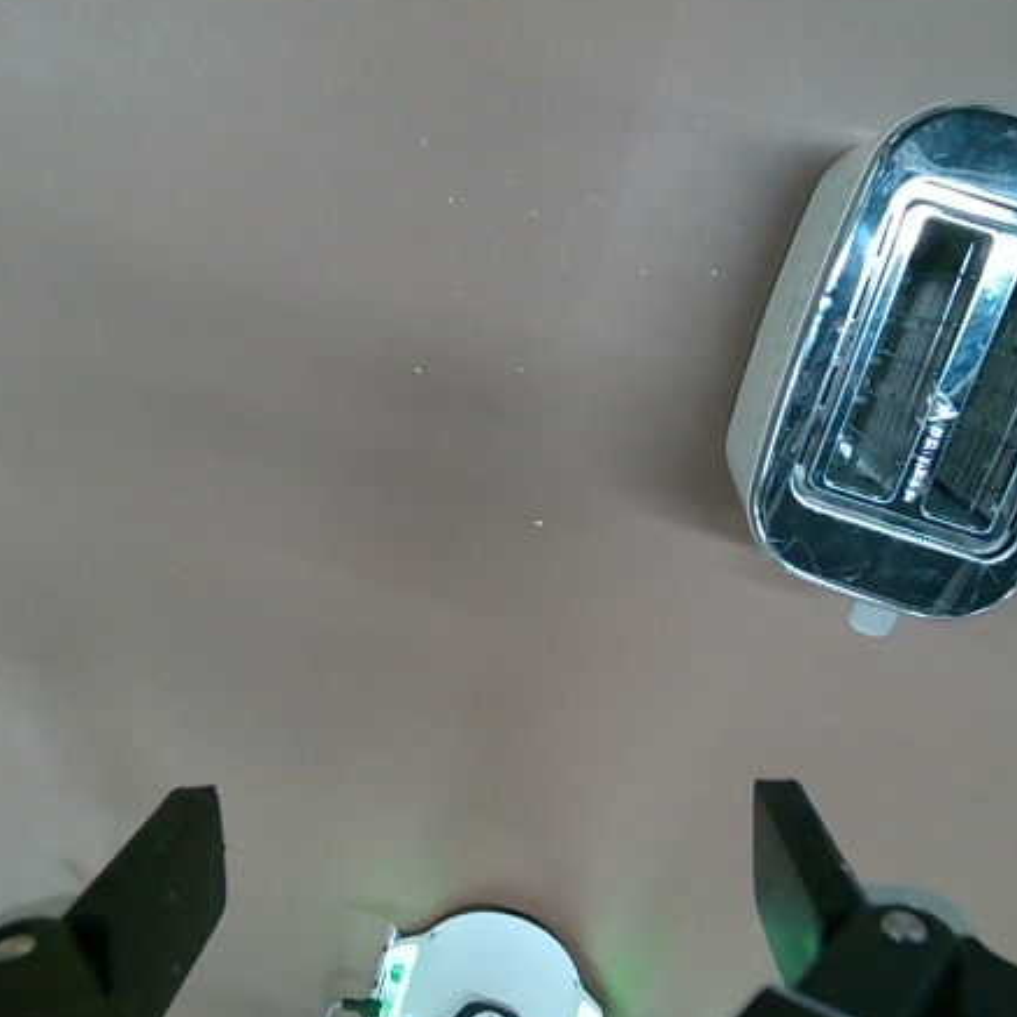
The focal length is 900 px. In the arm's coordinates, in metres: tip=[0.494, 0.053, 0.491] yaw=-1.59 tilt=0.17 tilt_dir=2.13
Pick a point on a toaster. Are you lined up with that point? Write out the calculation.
Toaster: pixel (955, 424)
Where the gripper would land: (621, 414)
Offset right in the picture ≈ 0.173 m
Offset up in the picture ≈ 0.021 m
Picture right, in the arm's axes = (cos(yaw), sin(yaw)) = (cos(-1.59), sin(-1.59)) = (-0.019, -1.000)
Picture up, in the arm's axes = (-sin(yaw), cos(yaw)) = (1.000, -0.019)
Move = offset right * picture right + offset up * picture up = 0.173 * (-0.019, -1.000) + 0.021 * (1.000, -0.019) = (0.018, -0.173) m
New position = tip + move = (0.494, 0.053) + (0.018, -0.173) = (0.512, -0.120) m
Length of the move = sqrt(0.018^2 + (-0.173)^2) = 0.174 m
Lined up (within 0.02 m)? 0.174 >= 0.02, so no
